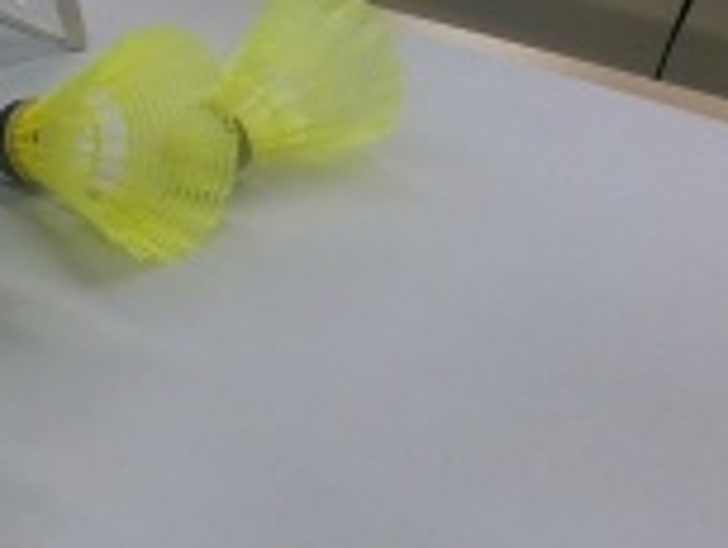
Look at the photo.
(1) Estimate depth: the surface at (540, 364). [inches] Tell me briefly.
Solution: Around 10.4 inches.
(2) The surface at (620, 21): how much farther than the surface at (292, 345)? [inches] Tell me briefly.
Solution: 51.1 inches, approximately.
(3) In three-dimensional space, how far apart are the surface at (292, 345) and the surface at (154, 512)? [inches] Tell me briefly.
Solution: Straight line: 2.7 inches.
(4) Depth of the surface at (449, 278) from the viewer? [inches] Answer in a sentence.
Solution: The depth is 11.7 inches.
